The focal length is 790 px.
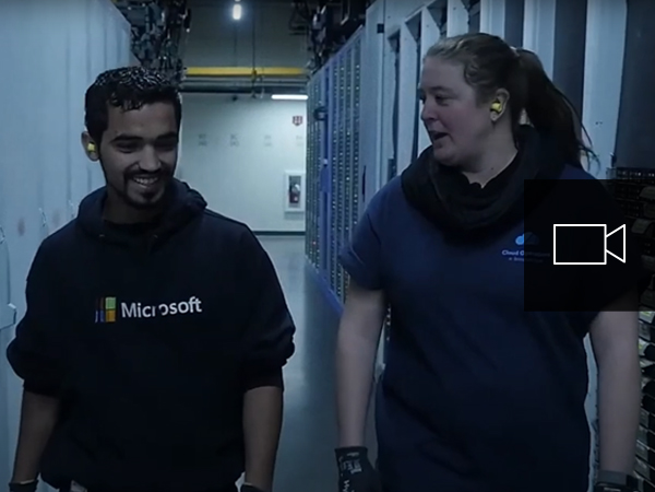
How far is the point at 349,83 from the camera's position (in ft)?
21.2

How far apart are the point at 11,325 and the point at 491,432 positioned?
1.70m

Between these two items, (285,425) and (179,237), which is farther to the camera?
(285,425)

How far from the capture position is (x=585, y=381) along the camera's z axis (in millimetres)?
1456

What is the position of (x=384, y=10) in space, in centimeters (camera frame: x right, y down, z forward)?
(35, -146, 491)

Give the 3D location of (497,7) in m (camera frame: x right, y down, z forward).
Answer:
(0.65, -0.91, 3.02)

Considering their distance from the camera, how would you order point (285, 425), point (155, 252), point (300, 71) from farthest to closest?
point (300, 71), point (285, 425), point (155, 252)

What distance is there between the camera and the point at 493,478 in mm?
1408

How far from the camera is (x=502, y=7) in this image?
9.89ft

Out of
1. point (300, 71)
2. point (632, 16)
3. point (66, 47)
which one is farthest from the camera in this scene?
point (300, 71)

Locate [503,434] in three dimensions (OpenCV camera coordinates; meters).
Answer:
(0.31, 0.33, 1.40)

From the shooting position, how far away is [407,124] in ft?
14.7

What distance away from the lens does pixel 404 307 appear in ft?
4.74

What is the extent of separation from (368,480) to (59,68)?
7.32 feet

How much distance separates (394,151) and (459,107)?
3364 millimetres

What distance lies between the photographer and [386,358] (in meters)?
1.56

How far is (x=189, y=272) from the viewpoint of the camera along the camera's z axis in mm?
1353

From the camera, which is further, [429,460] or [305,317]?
[305,317]

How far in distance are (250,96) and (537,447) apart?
12590mm

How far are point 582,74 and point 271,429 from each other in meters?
1.75

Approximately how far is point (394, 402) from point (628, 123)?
1320mm

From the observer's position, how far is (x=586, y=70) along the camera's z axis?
2.39m

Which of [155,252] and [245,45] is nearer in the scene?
[155,252]
